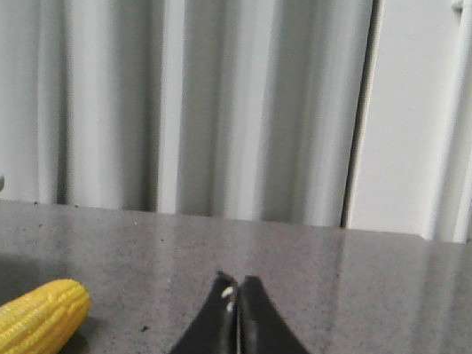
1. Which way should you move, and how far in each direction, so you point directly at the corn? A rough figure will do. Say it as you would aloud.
left by five inches, then down by four inches
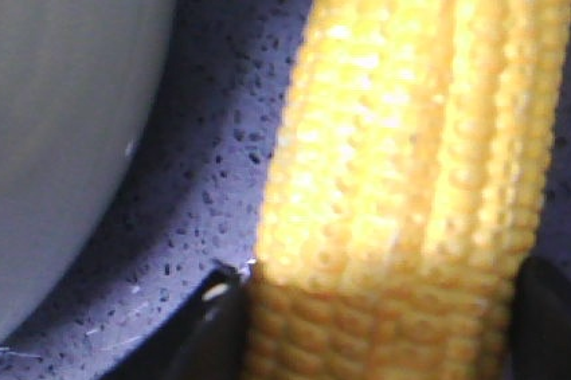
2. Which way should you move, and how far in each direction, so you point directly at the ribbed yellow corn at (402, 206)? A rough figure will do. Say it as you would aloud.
right by zero inches, then up by one inch
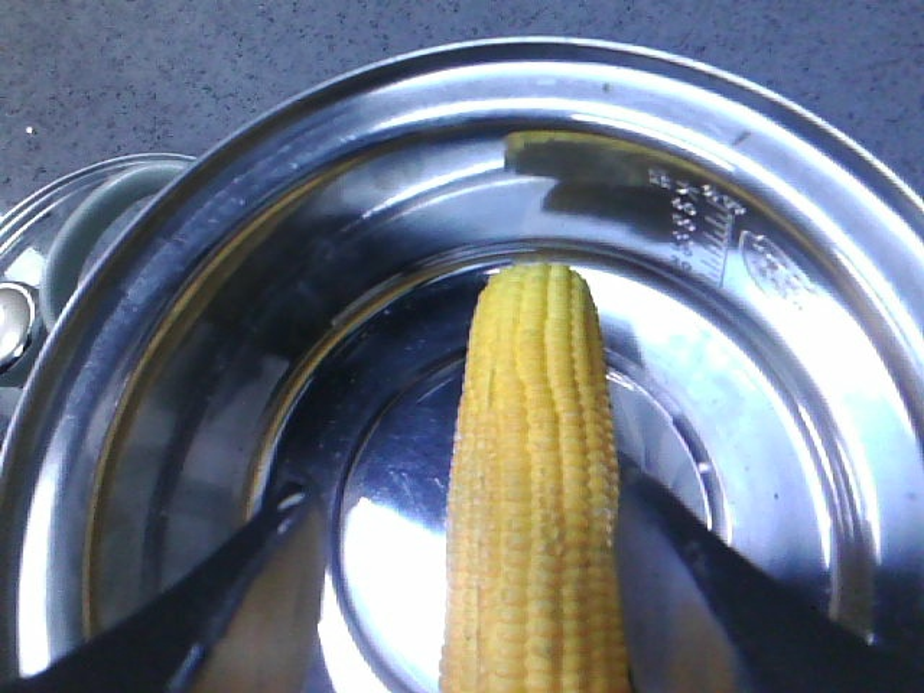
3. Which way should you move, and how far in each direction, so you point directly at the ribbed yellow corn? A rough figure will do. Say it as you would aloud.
right by zero inches, then down by one inch
